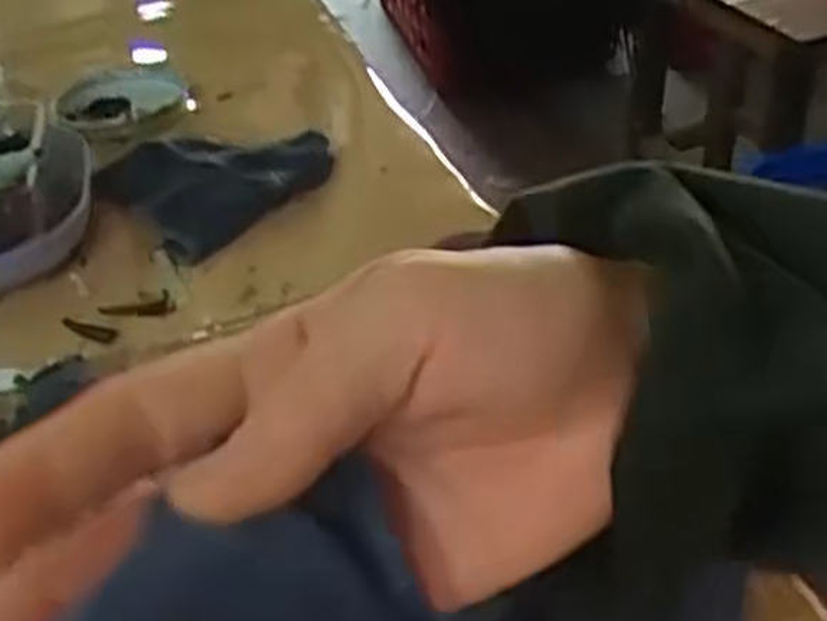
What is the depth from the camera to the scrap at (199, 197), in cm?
63.2
